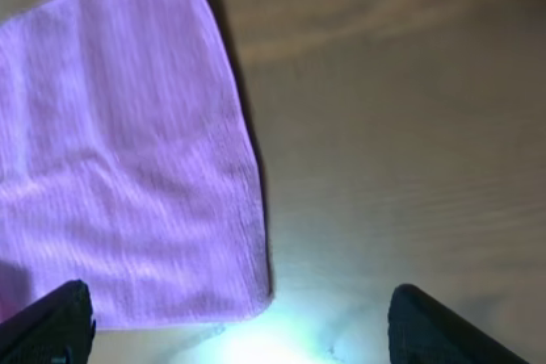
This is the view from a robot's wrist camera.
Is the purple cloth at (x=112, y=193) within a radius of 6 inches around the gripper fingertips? no
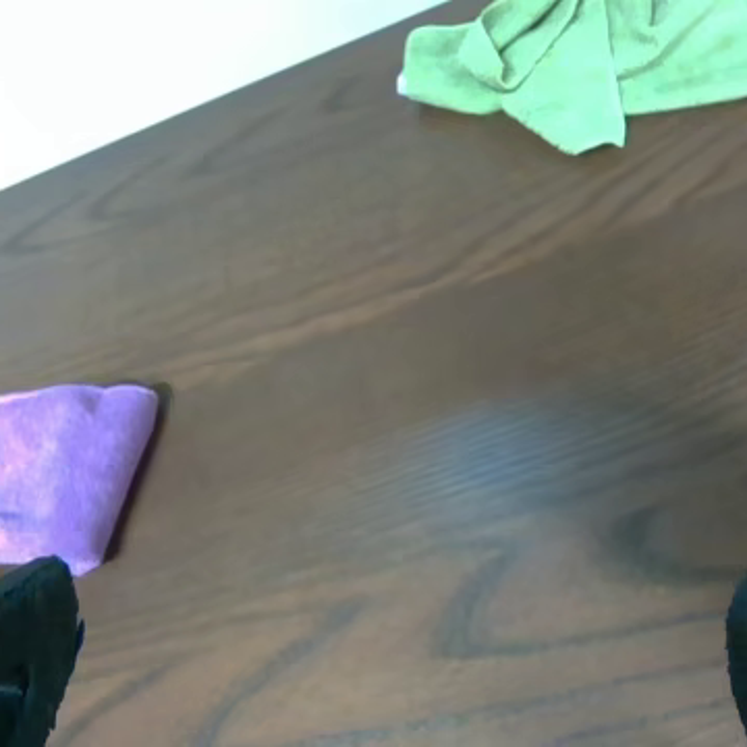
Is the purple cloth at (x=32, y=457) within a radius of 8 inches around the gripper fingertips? no
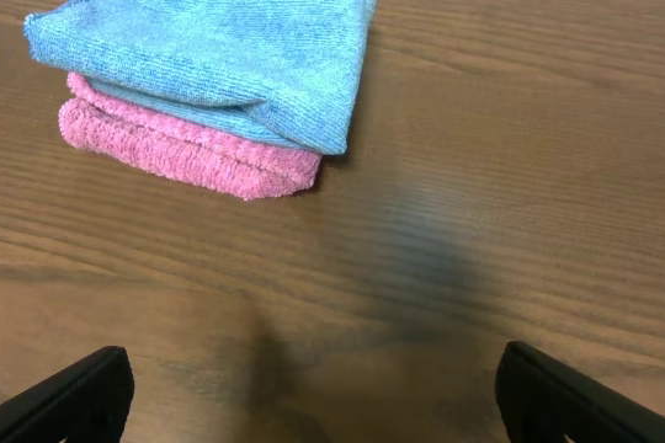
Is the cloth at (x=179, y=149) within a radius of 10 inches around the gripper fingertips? yes
